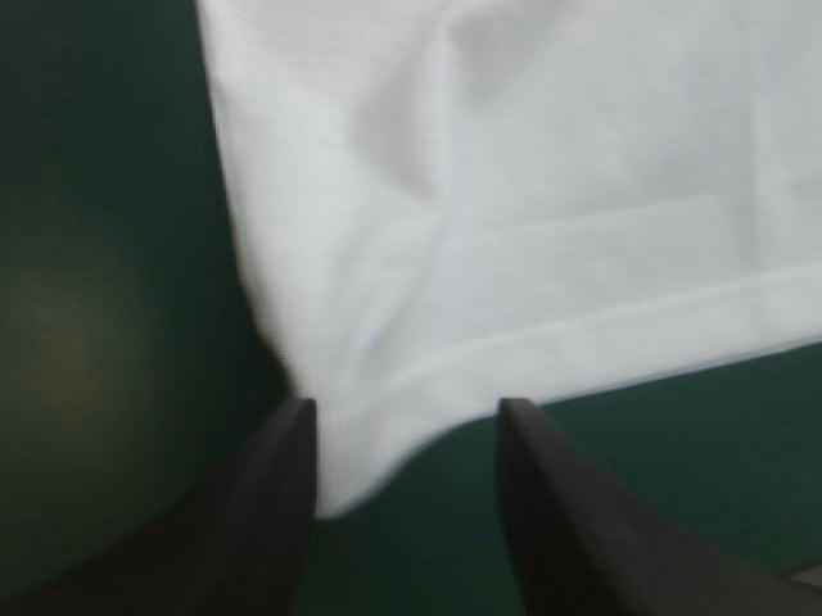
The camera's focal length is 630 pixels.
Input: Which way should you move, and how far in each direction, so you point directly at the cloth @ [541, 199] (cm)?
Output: right 3.6 / up 3.0
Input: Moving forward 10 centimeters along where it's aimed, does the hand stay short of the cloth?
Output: No.
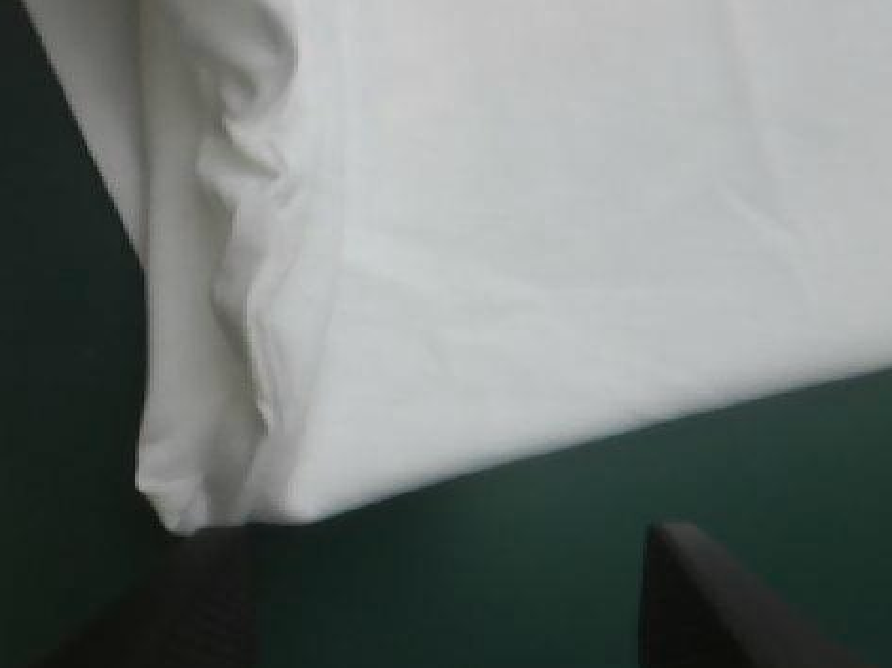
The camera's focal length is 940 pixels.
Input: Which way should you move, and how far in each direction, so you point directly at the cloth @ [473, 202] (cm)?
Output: right 0.5 / up 2.9
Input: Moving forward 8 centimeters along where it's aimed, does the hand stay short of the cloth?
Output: Yes.
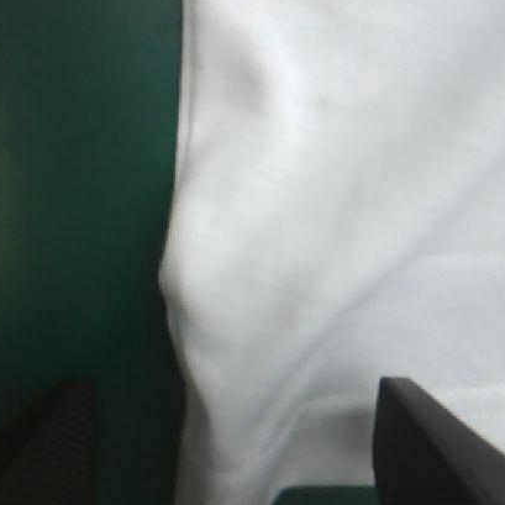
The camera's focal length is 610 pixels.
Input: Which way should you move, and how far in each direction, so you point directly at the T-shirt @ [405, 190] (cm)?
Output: right 3.1 / up 4.3
